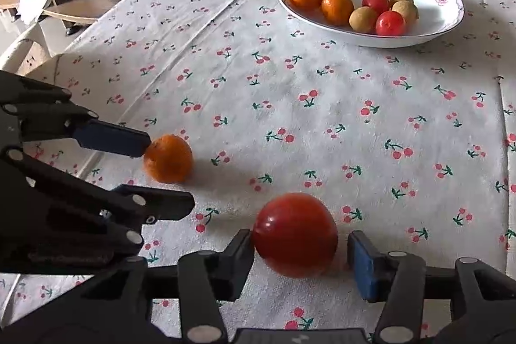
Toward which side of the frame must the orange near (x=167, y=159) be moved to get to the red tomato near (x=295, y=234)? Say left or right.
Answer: right
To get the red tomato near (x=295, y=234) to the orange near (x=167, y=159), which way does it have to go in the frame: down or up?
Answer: up
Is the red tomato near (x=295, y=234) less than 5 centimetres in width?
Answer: yes
